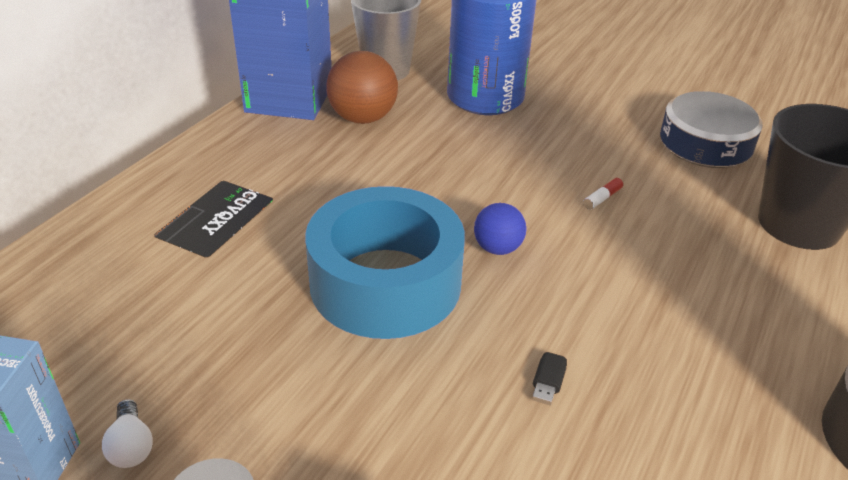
[request] What's the camera depth reading for the USB stick near (549, 377)? Answer in a sentence.
[reply] From the lens, the USB stick near (549, 377) is about 0.501 metres away.
[request] What's the camera depth reading for pixel (429, 240)? Answer in a sentence.
[reply] From the lens, pixel (429, 240) is about 0.579 metres away.
[request] What's the camera depth reading for the cup near (388, 30)? Answer in a sentence.
[reply] From the lens, the cup near (388, 30) is about 0.769 metres away.
[request] What's the camera depth reading for the battery near (603, 193)? Answer in a sentence.
[reply] From the lens, the battery near (603, 193) is about 0.656 metres away.
[request] What's the camera depth reading for the ball near (500, 228)? Answer in a sentence.
[reply] From the lens, the ball near (500, 228) is about 0.580 metres away.
[request] What's the camera depth reading for pixel (315, 234)? Answer in a sentence.
[reply] From the lens, pixel (315, 234) is about 0.544 metres away.
[request] What's the depth to pixel (83, 470)? Answer in a sentence.
[reply] Pixel (83, 470) sits 0.451 metres from the camera.
[request] Report the depth value at pixel (630, 202). Answer in a sentence.
[reply] The camera depth at pixel (630, 202) is 0.663 metres.
